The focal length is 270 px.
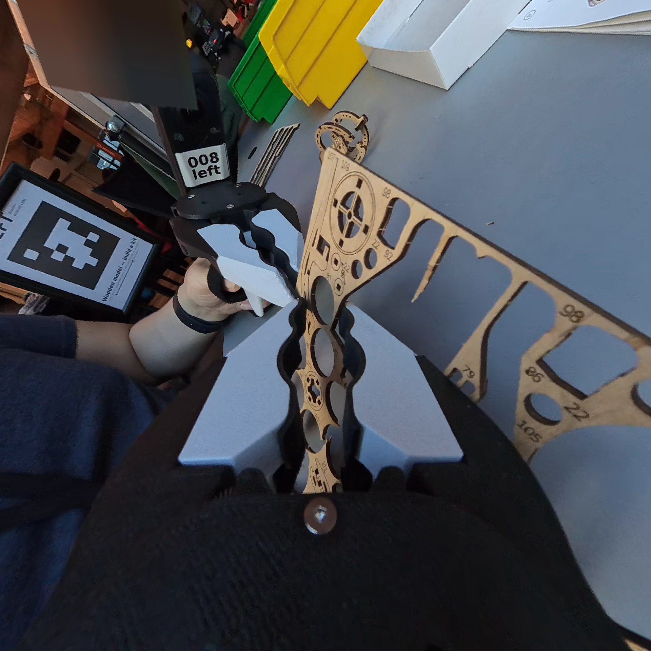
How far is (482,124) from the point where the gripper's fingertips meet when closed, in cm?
16.2

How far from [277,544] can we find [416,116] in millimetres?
301

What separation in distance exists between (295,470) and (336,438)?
0.126 feet

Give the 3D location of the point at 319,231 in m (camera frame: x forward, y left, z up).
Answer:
(0.130, 0.003, 0.045)

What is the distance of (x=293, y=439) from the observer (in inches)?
2.97

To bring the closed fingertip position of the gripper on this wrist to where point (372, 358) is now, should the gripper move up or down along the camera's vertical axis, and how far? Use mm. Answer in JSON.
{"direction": "down", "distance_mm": 24}

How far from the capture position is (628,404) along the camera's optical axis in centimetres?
5.4

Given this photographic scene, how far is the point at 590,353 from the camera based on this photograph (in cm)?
10.3

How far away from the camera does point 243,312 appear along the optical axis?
1.102ft

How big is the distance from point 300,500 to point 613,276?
0.139 meters

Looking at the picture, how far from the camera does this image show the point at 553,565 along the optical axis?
0.155ft

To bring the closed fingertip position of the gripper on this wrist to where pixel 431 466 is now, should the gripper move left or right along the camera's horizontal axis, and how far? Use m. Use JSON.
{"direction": "right", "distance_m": 0.026}

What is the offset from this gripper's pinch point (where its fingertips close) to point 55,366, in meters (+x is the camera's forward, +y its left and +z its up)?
(0.125, 0.273, -0.055)

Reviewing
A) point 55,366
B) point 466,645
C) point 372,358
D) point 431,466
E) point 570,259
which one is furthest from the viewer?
point 55,366

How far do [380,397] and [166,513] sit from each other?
5.6 centimetres

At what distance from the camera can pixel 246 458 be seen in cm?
6.4

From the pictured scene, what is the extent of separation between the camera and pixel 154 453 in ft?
0.212

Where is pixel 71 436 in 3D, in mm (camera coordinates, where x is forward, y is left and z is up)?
(238, 221, -97)

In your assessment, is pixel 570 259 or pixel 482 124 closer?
pixel 570 259

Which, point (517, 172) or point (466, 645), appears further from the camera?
point (517, 172)

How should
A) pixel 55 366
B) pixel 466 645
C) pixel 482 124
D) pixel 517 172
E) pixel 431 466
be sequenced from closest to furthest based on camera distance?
pixel 466 645 < pixel 431 466 < pixel 517 172 < pixel 482 124 < pixel 55 366

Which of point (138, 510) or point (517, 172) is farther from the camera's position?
point (517, 172)

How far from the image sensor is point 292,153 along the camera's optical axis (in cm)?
42.9

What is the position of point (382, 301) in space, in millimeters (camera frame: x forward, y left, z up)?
(184, -39, 16)

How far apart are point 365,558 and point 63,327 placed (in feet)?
1.489

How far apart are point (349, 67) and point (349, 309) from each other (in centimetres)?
39.9

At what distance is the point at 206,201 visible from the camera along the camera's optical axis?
21.7 cm
